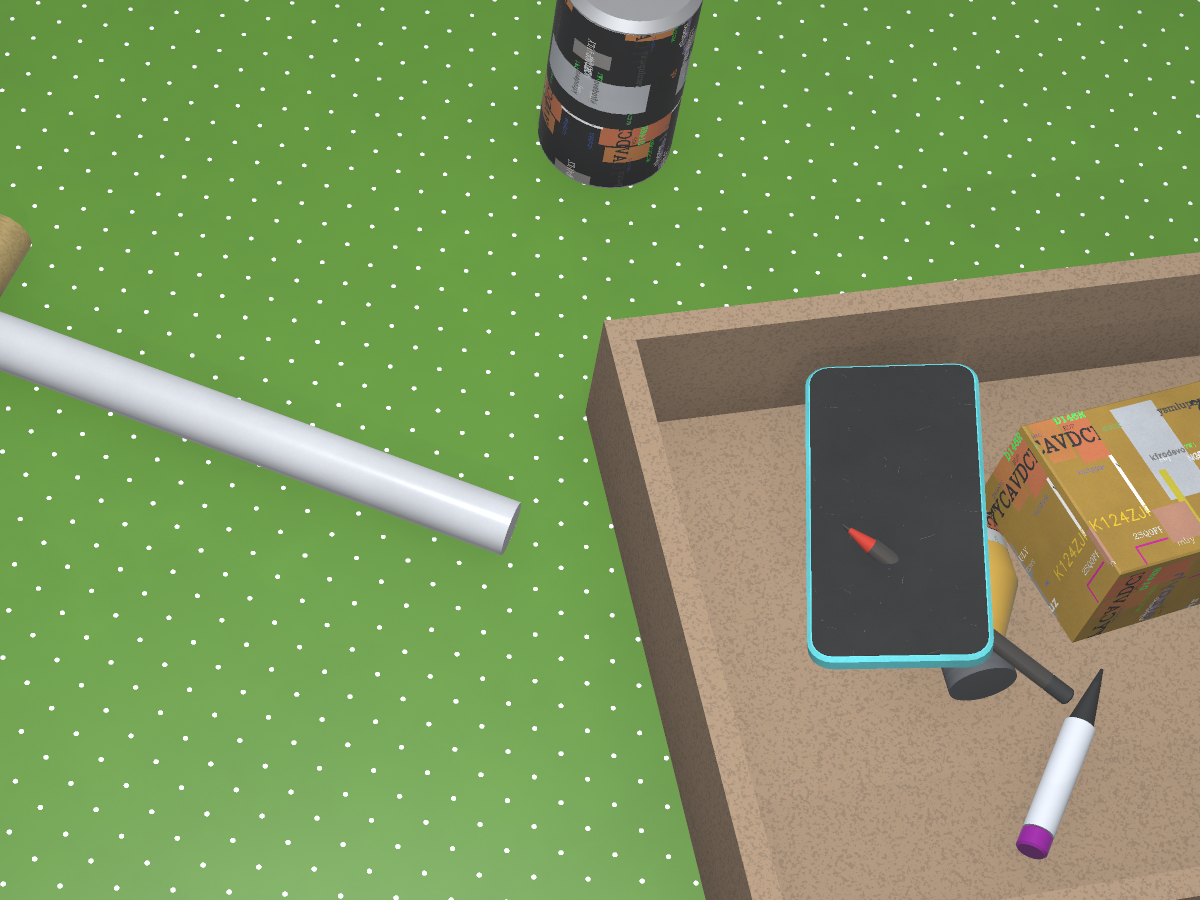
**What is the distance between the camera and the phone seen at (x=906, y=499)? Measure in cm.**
Somewhere near 112 cm.

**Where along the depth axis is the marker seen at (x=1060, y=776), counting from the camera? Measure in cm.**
It's 112 cm away.

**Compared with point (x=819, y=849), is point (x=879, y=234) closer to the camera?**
no

